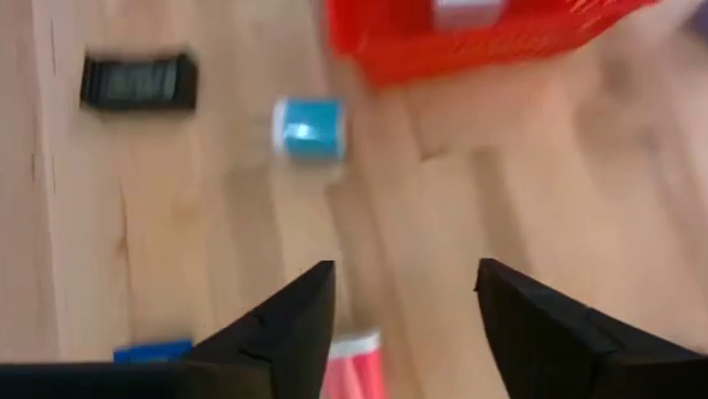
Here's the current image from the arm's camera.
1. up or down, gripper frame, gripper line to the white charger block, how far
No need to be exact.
81 millimeters up
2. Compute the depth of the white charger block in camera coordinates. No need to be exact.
221 millimeters
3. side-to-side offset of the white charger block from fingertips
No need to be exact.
35 millimeters to the right
